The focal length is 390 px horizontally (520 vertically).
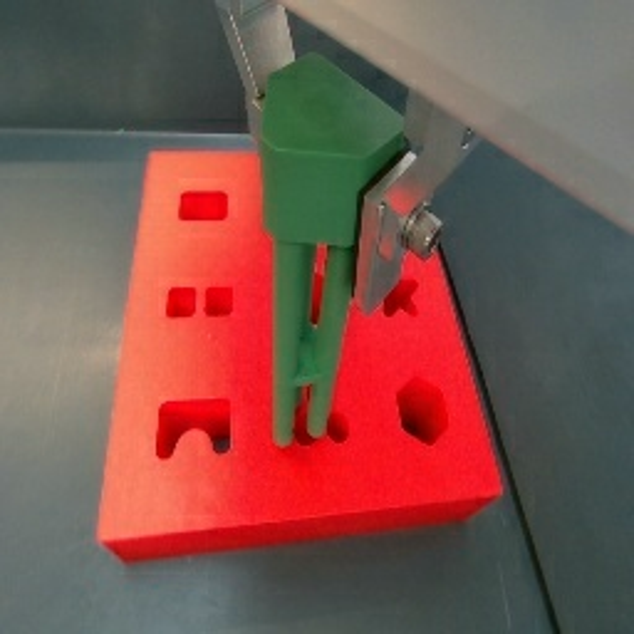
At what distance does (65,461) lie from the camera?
0.255 metres

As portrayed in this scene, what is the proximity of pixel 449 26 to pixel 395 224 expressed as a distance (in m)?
0.048

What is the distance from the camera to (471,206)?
0.365 meters

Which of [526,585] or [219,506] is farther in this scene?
[526,585]

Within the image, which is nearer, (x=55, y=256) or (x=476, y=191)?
(x=55, y=256)

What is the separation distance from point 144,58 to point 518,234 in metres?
0.362

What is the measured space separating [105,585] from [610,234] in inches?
15.06

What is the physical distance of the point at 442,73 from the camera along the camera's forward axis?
0.069 meters

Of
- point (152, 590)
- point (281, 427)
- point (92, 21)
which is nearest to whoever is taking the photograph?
point (281, 427)

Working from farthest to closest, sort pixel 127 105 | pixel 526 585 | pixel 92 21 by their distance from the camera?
pixel 127 105 → pixel 92 21 → pixel 526 585

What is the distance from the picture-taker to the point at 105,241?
33.5cm

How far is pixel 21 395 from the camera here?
0.270 m

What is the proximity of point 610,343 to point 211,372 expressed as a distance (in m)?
0.268

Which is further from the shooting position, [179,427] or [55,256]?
[55,256]

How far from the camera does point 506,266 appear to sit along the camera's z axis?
0.327 meters

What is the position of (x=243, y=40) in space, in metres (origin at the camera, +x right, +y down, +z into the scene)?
(-0.020, -0.063, 0.118)

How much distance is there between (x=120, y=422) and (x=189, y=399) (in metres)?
0.039

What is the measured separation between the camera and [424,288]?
0.293 metres

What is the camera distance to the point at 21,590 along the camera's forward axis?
8.77 inches

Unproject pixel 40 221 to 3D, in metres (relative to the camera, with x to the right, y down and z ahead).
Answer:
(-0.236, -0.063, 0.336)

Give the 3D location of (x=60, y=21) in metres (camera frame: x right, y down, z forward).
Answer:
(-0.222, -0.198, 0.341)

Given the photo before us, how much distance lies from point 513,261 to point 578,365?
82mm

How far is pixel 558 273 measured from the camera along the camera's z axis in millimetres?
296
